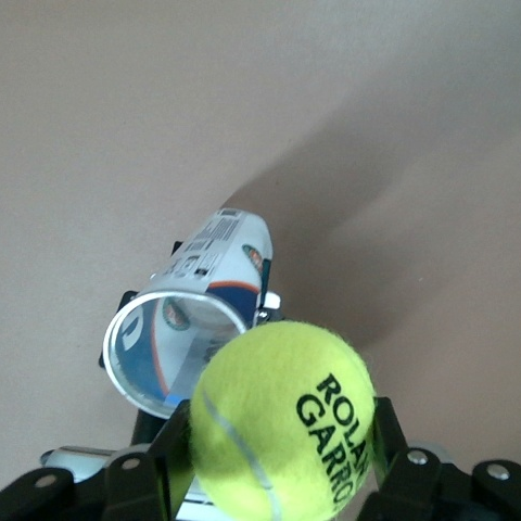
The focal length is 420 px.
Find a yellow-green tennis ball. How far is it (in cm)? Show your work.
Position in the image: (282, 407)
Opposite edges: (191, 421), (371, 421)
Size in the image = 371 - 191 = 180 px
Real size: about 5.7 cm
Depth = focal length * real size / size in the image = 420 * 5.7 / 180 = 13.3 cm
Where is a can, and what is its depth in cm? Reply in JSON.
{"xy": [142, 335], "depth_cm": 24.1}
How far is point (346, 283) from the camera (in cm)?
41.8
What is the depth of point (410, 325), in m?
0.437
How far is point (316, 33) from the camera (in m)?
0.340
